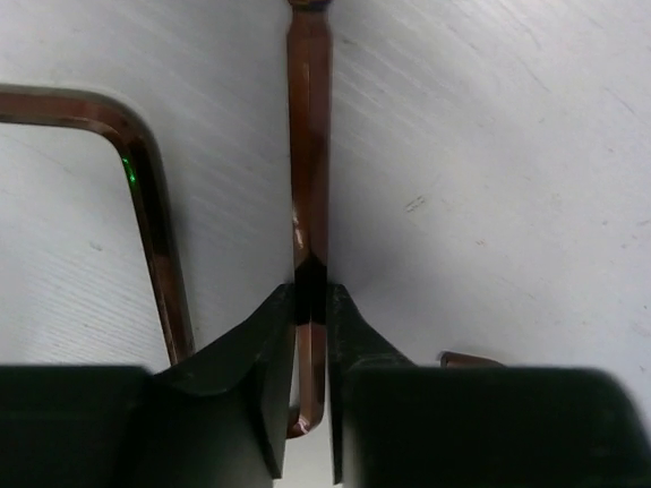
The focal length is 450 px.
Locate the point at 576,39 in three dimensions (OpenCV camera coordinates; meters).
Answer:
(0.055, -0.044, 0.095)

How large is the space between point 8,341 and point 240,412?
0.483 ft

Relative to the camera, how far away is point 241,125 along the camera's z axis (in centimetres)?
10.9

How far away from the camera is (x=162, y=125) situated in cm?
11.0

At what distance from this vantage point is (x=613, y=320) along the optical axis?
0.149m

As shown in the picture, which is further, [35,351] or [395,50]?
[35,351]

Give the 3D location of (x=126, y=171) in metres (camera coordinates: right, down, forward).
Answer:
(-0.052, -0.019, 0.115)

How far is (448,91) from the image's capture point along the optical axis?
0.338ft

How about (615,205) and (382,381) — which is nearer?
(382,381)

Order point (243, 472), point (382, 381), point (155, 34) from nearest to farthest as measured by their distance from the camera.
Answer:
1. point (382, 381)
2. point (243, 472)
3. point (155, 34)

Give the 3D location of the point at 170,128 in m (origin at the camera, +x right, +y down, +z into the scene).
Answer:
(-0.039, -0.029, 0.110)

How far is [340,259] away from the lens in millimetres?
135

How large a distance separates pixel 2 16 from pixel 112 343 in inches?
4.31

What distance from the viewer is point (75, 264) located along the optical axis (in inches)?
5.47

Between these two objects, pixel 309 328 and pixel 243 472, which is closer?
pixel 243 472

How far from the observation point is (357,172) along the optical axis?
0.117m

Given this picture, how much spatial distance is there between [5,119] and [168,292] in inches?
2.50

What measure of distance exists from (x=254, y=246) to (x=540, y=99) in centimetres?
8.5

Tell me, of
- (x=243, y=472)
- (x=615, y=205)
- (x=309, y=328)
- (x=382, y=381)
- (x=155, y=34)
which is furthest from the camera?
(x=309, y=328)

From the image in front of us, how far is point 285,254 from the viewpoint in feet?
0.441

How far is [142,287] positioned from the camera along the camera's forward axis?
0.144m

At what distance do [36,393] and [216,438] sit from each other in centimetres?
2.6

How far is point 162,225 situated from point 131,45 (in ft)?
0.156
